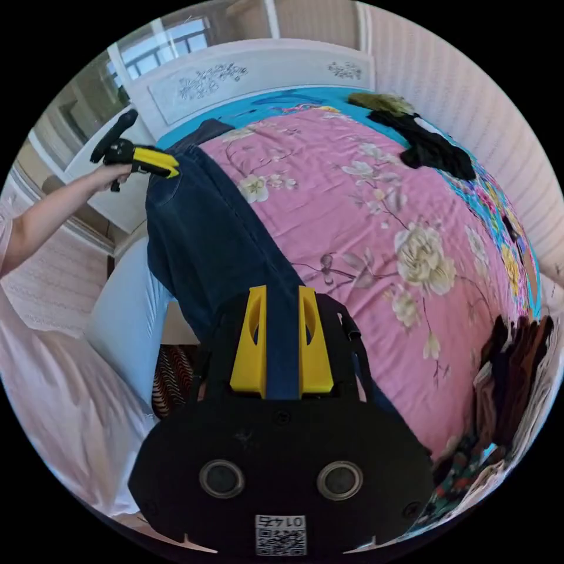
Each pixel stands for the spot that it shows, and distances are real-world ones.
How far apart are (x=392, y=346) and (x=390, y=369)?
0.122 ft

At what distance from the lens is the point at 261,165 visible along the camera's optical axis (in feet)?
1.106

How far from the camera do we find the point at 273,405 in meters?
0.047

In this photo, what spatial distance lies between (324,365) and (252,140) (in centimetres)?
59.8

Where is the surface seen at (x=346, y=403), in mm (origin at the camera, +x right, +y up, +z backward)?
(23, -41, -47)

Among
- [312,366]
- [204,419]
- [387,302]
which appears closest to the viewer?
[204,419]

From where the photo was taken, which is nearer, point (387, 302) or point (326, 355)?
point (326, 355)

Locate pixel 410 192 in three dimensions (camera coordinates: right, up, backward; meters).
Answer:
(0.328, 0.235, -0.298)

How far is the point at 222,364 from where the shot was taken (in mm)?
66

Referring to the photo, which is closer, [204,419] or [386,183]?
[204,419]

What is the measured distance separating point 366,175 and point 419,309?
0.330 meters

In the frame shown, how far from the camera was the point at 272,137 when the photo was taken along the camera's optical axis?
1.276 feet

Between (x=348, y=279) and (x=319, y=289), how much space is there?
0.051 meters

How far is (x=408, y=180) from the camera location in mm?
308

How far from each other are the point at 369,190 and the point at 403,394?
413 mm

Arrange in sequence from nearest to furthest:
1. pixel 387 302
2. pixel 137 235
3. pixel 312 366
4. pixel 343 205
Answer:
pixel 312 366 < pixel 387 302 < pixel 343 205 < pixel 137 235

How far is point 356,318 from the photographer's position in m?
0.234

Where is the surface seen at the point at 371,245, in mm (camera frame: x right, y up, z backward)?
(167, 74, -272)

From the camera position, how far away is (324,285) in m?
0.253

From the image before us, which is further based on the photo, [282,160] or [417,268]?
[282,160]

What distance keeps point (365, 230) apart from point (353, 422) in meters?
0.318

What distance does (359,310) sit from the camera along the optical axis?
0.778ft

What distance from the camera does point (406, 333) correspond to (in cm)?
21.7
